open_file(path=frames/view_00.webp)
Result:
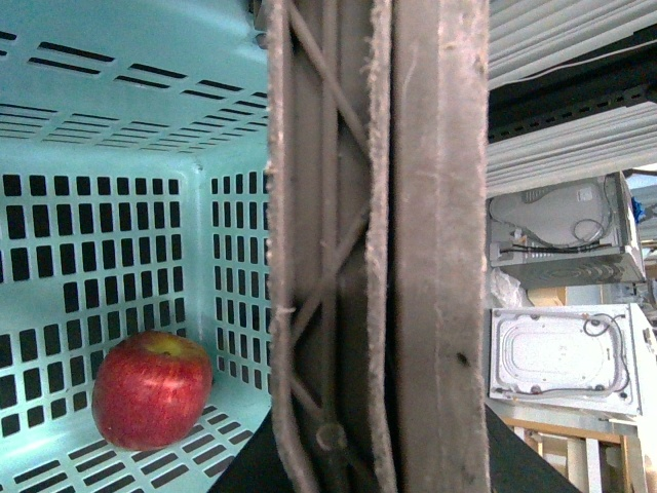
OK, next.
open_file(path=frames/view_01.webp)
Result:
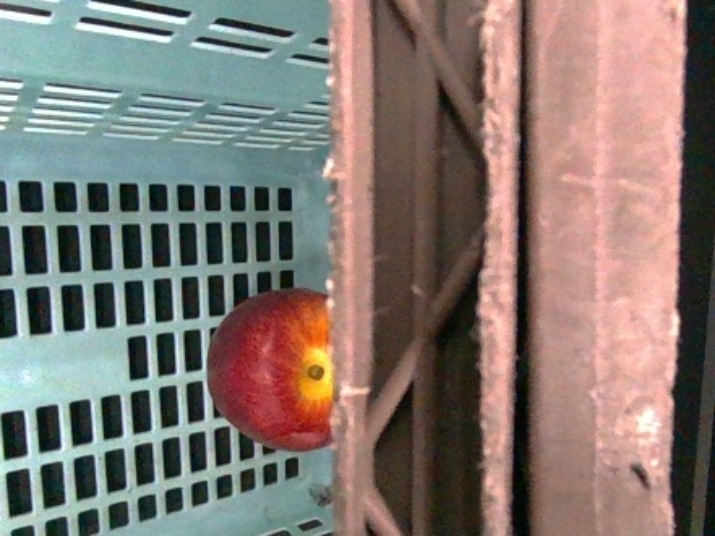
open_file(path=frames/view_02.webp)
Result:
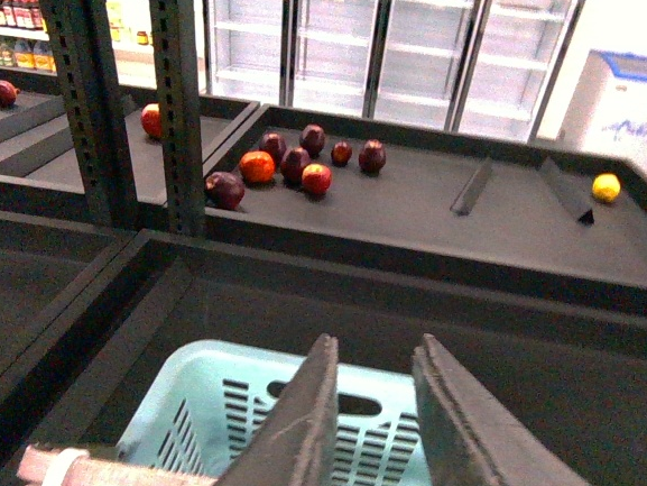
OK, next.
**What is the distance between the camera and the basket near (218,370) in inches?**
16.5 inches

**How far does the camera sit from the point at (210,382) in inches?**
16.8 inches

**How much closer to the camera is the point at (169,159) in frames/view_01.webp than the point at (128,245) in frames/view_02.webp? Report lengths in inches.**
17.6 inches

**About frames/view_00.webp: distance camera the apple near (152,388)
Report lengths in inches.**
10.1 inches

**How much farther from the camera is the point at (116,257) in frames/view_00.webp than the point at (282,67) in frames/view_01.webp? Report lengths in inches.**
3.7 inches

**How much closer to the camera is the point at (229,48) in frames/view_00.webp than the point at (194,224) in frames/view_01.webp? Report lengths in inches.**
7.2 inches

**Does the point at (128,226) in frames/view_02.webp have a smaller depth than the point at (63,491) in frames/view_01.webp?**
No

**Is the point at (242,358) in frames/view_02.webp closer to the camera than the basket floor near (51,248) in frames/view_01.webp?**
No

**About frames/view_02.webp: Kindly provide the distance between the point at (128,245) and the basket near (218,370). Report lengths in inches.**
16.6 inches

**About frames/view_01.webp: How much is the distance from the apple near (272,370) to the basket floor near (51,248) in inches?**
4.3 inches

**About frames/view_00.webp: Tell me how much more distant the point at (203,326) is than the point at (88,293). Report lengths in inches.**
2.4 inches

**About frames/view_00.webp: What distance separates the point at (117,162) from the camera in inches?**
11.4 inches

